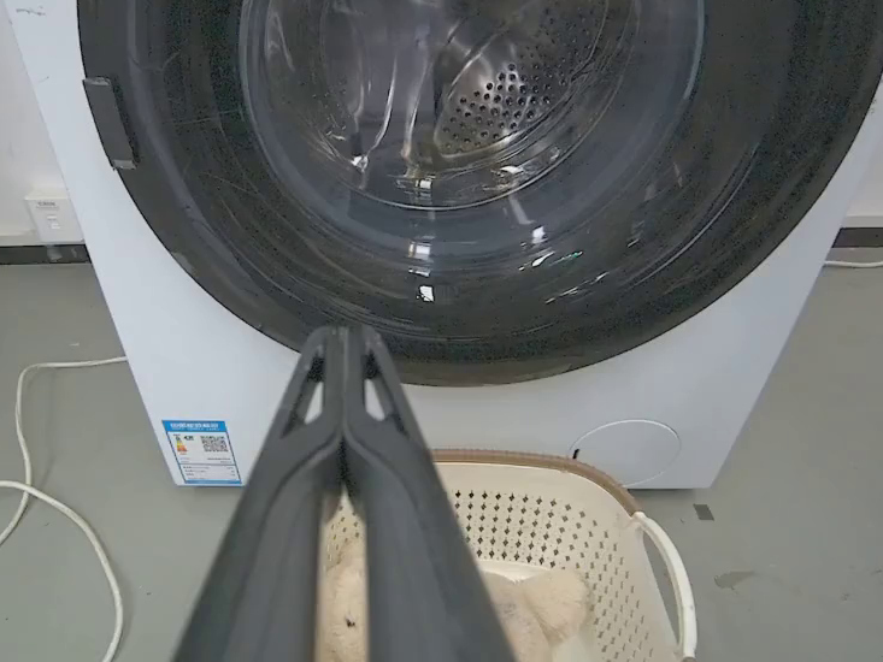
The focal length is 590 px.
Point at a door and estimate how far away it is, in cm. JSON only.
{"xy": [172, 191], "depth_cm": 42.5}
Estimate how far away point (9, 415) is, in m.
0.84
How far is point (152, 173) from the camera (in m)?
0.42
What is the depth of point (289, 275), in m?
0.46
